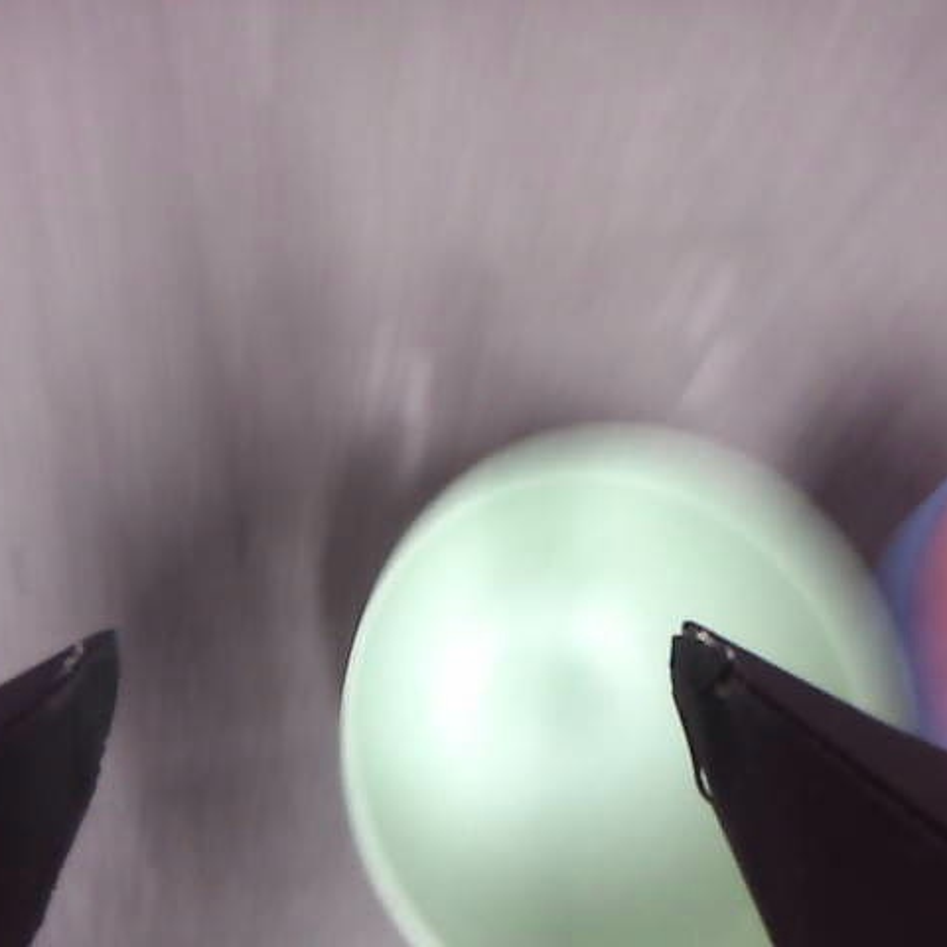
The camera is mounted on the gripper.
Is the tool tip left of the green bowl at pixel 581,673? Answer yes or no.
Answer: yes
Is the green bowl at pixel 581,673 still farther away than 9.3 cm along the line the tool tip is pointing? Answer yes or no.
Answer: yes
